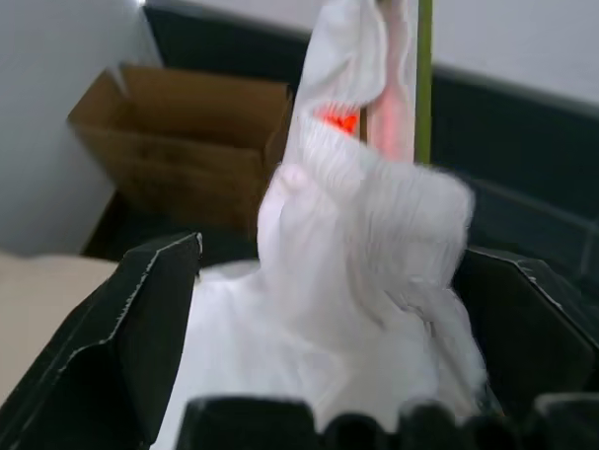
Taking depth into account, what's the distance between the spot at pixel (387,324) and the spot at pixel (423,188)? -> Straight line: 0.030 meters.
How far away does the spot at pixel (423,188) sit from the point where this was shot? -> I'd say 0.083 meters.
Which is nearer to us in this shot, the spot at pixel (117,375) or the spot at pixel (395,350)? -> I'd say the spot at pixel (117,375).
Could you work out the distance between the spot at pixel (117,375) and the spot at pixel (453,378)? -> It comes to 0.062 meters.
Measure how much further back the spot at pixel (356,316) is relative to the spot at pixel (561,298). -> The spot at pixel (356,316) sits 0.022 meters further back.
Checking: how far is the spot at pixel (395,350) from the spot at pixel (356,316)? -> 0.011 meters
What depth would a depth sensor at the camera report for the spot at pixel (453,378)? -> 0.079 meters, roughly.
